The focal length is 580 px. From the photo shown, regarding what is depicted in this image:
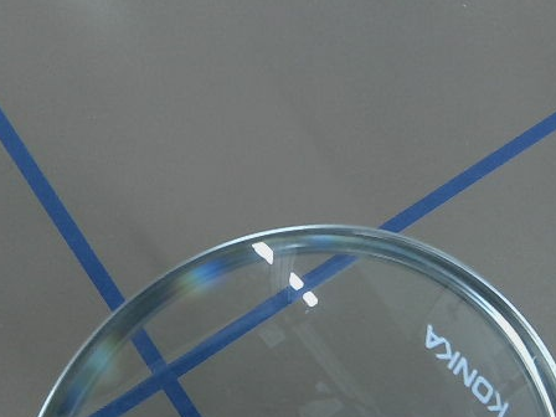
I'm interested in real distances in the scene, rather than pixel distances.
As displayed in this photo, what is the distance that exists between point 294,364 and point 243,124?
151mm

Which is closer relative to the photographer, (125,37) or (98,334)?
(98,334)

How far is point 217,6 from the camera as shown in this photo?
1.213ft

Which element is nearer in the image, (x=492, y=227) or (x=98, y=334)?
(x=98, y=334)

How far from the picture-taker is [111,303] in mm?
352

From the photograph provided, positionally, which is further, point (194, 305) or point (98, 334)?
point (194, 305)

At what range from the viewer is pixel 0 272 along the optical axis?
1.149ft

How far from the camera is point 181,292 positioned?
0.21 metres

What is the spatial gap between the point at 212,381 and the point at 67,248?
0.12 m

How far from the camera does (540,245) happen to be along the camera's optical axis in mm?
371

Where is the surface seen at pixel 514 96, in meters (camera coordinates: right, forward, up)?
(0.159, 0.378, 0.076)

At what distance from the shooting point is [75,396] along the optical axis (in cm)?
20.0

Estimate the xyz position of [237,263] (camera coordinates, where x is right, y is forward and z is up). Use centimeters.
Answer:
(-1.5, 22.1, -2.1)

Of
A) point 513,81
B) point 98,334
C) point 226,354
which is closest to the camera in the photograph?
point 98,334

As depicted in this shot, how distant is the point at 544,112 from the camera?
1.241ft

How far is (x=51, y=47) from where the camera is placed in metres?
0.36

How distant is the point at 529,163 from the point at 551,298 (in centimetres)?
9.2

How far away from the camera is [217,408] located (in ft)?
1.15

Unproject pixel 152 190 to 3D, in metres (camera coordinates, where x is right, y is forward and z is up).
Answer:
(-0.076, 0.359, 0.011)

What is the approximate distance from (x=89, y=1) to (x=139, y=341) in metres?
0.21

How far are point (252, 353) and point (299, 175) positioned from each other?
11.4 cm

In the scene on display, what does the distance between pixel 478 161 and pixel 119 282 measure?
9.45 inches

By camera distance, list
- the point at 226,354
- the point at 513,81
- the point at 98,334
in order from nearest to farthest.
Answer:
the point at 98,334 → the point at 226,354 → the point at 513,81
